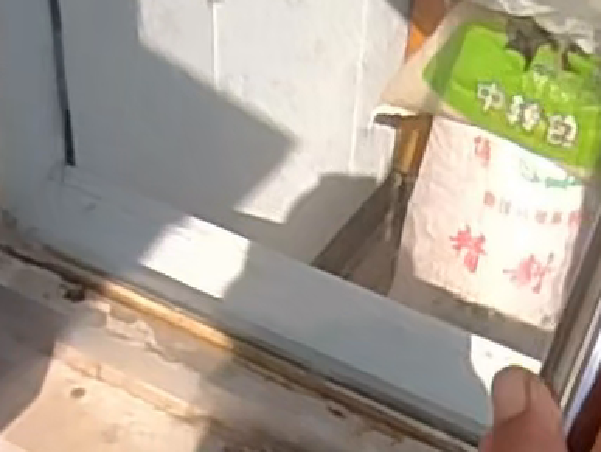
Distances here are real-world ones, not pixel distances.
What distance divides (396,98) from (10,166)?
2.436 feet

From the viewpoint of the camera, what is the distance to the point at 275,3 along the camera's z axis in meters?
1.43

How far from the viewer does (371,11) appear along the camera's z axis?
67.37 inches

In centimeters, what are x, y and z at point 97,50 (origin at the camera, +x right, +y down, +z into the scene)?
(-20.3, -17.6, 111.5)

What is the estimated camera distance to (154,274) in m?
0.94

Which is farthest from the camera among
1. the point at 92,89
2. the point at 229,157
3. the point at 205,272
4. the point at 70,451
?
the point at 229,157

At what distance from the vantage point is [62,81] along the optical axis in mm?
1070

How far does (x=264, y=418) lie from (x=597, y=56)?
84.2 cm

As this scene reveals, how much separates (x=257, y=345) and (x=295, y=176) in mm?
821

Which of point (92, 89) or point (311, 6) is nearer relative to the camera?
point (92, 89)

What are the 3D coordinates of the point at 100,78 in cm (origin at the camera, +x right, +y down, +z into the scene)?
(-20.4, -15.0, 113.3)

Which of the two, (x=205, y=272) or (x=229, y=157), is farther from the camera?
(x=229, y=157)

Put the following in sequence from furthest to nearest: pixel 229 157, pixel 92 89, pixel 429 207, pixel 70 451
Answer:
pixel 429 207, pixel 229 157, pixel 92 89, pixel 70 451

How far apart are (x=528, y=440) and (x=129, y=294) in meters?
0.64

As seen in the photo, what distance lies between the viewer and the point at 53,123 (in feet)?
3.52

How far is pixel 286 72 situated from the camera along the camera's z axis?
5.009ft

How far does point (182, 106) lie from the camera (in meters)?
1.30

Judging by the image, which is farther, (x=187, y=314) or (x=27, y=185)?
(x=27, y=185)

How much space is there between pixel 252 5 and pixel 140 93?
0.24m

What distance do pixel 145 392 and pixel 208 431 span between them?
0.07m

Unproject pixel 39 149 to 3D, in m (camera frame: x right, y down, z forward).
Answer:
(-0.248, -0.072, 1.058)

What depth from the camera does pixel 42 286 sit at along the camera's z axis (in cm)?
93.4

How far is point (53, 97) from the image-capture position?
3.474ft
